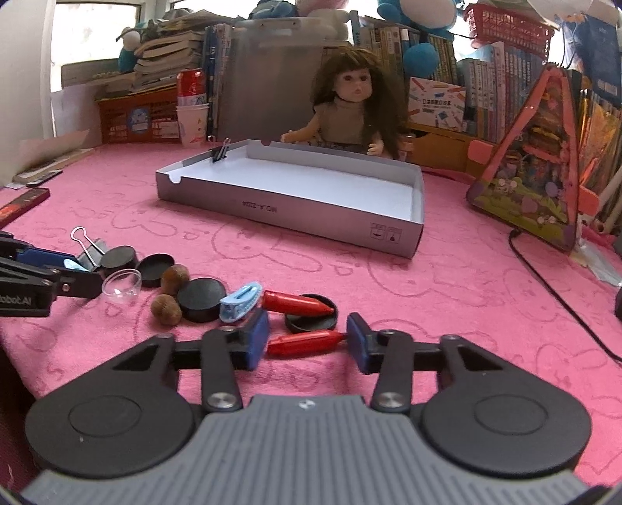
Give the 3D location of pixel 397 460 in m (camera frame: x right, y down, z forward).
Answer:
(0.016, 0.037, 0.039)

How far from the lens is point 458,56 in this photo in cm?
47.8

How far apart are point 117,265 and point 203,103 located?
0.498 meters

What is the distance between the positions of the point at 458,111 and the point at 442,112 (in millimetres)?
34

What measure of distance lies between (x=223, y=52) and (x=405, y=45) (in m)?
0.408

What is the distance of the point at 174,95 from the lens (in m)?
0.581

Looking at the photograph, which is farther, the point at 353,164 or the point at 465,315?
the point at 353,164

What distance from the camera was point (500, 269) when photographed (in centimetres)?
24.5

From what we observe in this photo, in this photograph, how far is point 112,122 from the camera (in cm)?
67.8

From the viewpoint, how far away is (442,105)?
479mm

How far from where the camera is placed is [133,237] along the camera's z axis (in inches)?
9.64

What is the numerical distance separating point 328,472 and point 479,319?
0.194 m

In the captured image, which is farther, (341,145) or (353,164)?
(341,145)

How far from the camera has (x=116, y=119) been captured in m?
0.669

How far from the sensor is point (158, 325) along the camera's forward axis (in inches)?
6.38

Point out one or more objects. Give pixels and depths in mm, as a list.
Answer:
- red crayon (305, 343): 152 mm

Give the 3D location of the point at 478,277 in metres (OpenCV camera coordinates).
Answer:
(0.155, 0.028, 0.229)

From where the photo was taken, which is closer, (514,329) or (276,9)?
(514,329)
